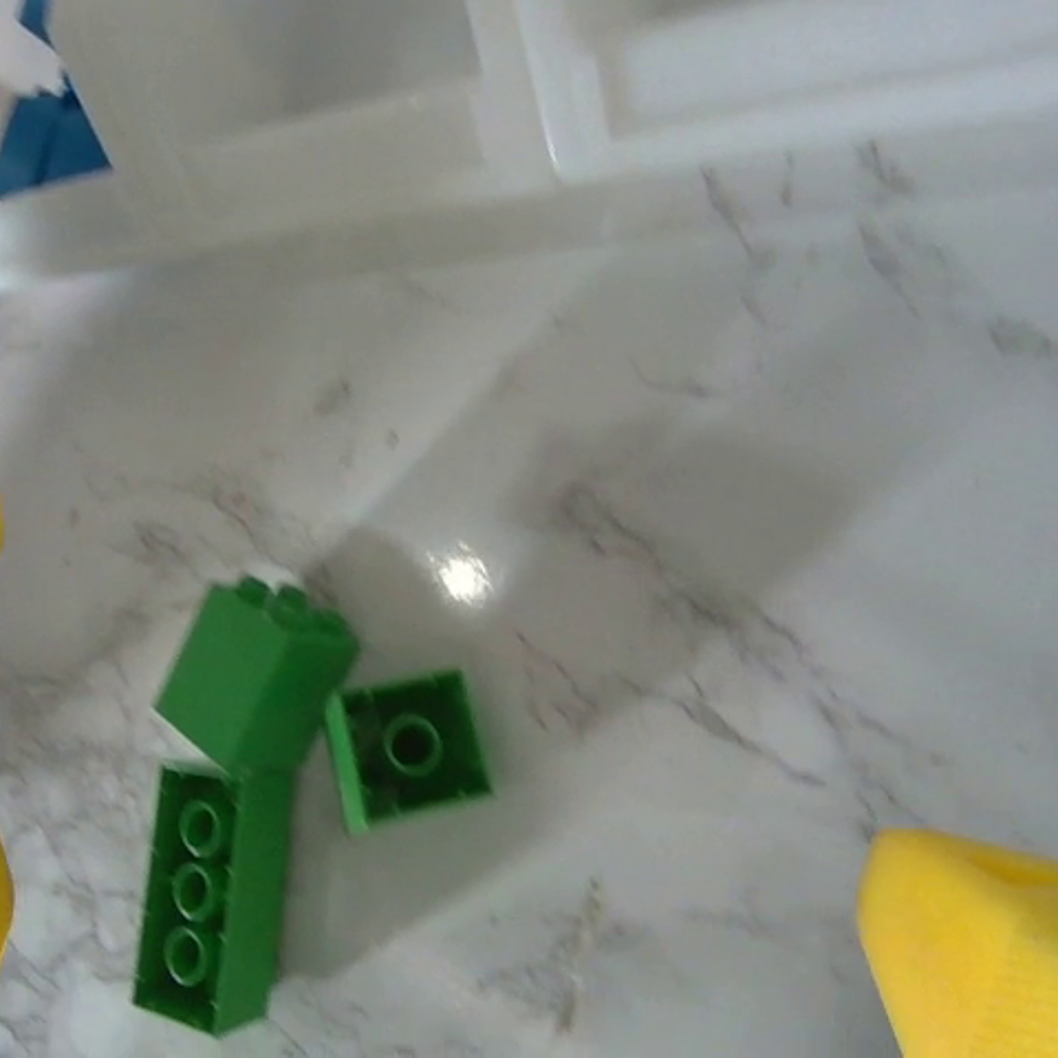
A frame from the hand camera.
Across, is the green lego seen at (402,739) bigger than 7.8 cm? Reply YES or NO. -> NO
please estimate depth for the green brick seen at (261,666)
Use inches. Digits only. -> 8.4
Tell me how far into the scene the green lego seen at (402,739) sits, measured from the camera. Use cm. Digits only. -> 20.6
